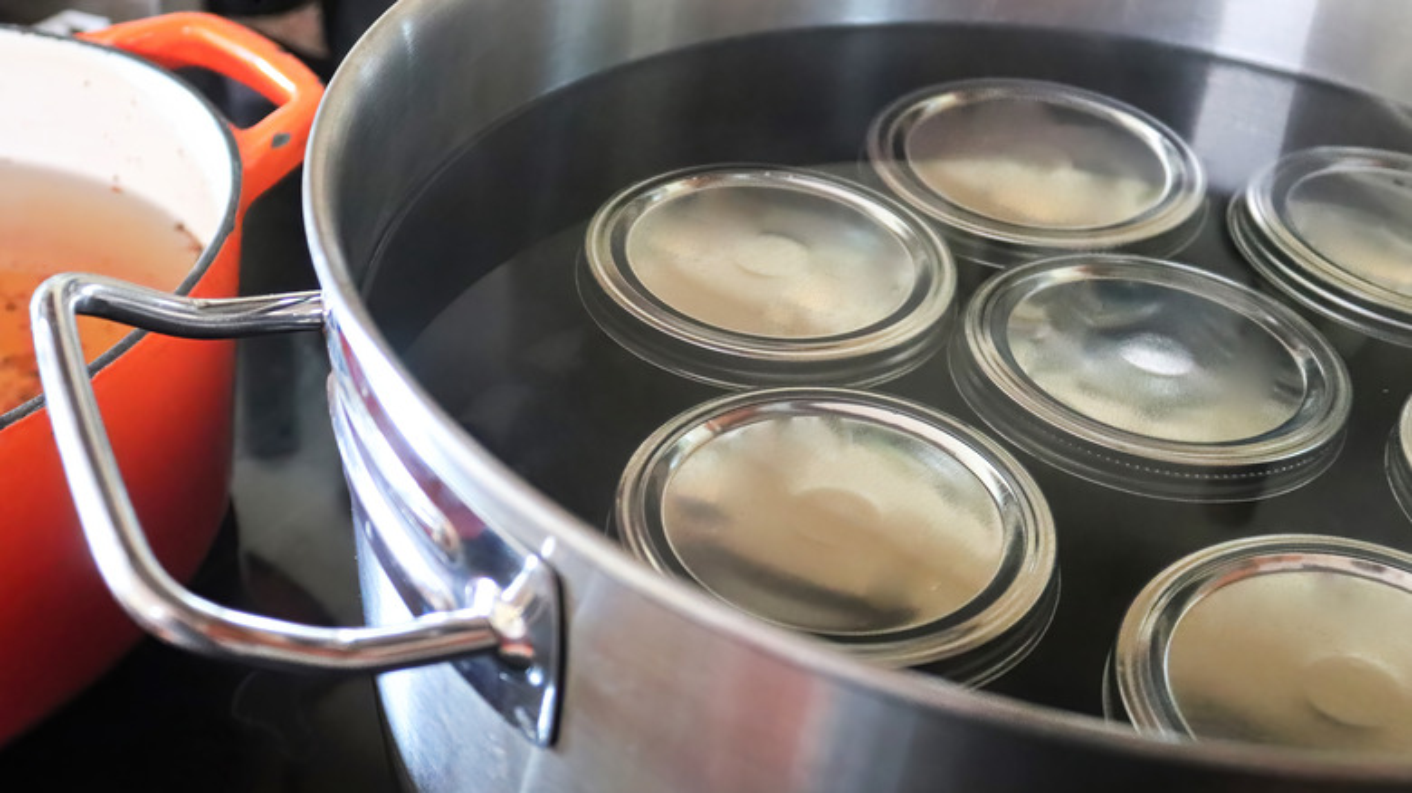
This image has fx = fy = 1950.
Seen from the camera, of the pot handle loop at [143, 567] and the metal jar lid at [849, 524] the further one is the metal jar lid.
Relative to the camera, the point at [1400, 245] sits at a depth of 486 millimetres.
The point at [862, 314] appears at a camera distance of 445 millimetres.
